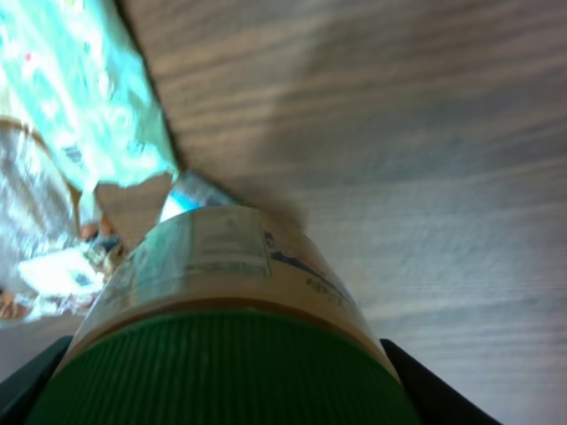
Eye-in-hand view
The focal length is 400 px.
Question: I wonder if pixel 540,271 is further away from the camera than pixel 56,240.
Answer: no

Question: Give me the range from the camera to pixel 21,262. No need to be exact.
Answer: approximately 256 mm

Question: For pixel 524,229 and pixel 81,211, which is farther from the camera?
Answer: pixel 81,211

